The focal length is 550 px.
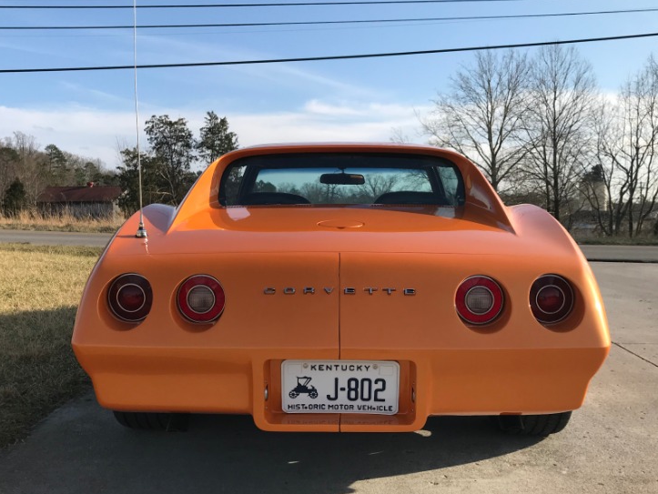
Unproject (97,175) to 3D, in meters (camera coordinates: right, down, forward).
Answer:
(-30.01, -9.30, 71.71)

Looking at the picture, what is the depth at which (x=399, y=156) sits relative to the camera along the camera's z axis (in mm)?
2932

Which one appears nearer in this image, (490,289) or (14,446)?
(490,289)

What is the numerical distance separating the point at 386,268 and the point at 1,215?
30260mm

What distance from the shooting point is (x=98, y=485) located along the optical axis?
221 centimetres

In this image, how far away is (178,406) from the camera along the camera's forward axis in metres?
1.93

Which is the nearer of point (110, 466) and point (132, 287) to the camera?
point (132, 287)

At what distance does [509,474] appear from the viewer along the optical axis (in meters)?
2.29

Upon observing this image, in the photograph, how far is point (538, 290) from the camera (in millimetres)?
1913

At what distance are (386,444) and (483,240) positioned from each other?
3.84 feet

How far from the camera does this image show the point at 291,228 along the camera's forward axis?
2.19 m

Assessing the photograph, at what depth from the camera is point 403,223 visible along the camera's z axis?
7.59 feet

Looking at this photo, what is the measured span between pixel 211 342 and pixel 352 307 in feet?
1.62

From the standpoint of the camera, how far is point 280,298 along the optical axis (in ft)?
6.13

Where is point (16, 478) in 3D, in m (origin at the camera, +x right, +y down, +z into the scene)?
(-1.28, 0.95, 2.24)

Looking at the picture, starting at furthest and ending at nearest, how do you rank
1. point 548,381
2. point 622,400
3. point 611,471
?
1. point 622,400
2. point 611,471
3. point 548,381

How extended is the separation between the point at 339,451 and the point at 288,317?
1.01m

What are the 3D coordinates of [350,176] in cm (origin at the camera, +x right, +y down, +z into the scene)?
(12, -39, 306)

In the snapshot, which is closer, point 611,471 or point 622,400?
point 611,471

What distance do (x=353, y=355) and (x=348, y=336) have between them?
0.22ft

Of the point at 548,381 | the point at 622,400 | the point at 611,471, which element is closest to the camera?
the point at 548,381

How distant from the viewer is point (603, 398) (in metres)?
3.24

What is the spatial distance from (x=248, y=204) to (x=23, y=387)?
1.75 metres
